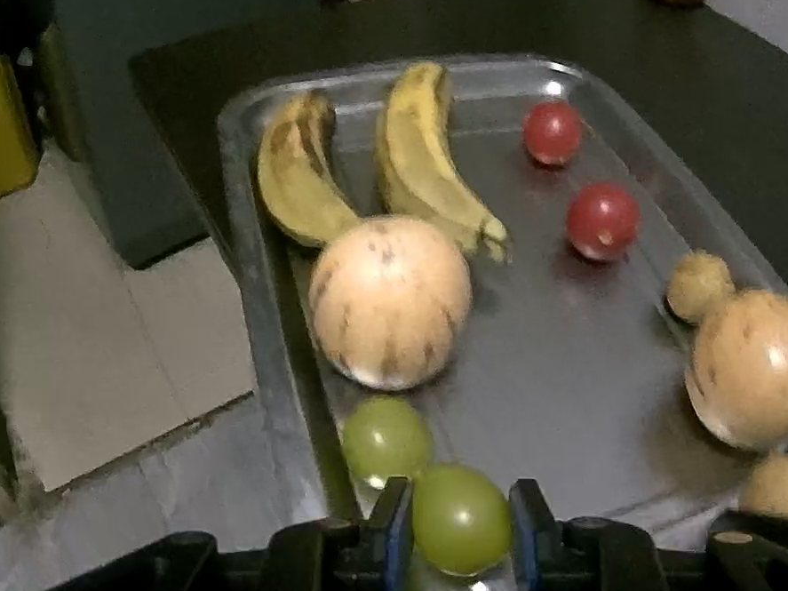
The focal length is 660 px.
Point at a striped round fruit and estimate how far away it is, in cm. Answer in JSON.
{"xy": [392, 295], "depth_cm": 18.7}
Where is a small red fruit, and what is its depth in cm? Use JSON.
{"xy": [550, 127], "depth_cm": 29.0}
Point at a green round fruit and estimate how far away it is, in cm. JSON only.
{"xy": [461, 520], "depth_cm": 15.1}
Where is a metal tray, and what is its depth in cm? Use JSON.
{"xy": [560, 387], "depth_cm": 22.7}
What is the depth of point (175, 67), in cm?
34.1
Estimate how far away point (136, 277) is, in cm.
119.6
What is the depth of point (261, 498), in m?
0.957
